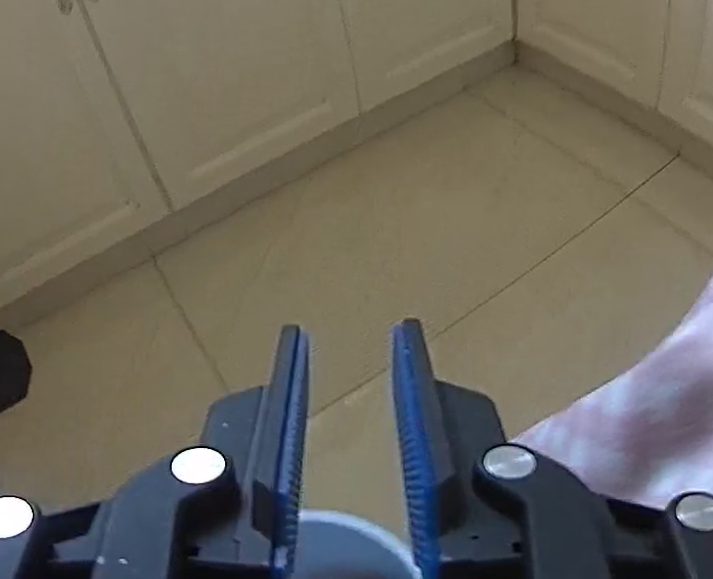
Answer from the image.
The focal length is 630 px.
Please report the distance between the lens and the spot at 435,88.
1295 mm, roughly.
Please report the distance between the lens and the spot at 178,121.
1016 mm, roughly.
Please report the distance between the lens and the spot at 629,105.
1152 mm, roughly.
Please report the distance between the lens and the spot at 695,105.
999 mm, roughly.
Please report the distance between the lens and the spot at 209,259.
1149 mm, roughly.
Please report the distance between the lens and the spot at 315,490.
848 mm, roughly.
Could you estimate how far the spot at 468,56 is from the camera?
It's 1285 mm away.
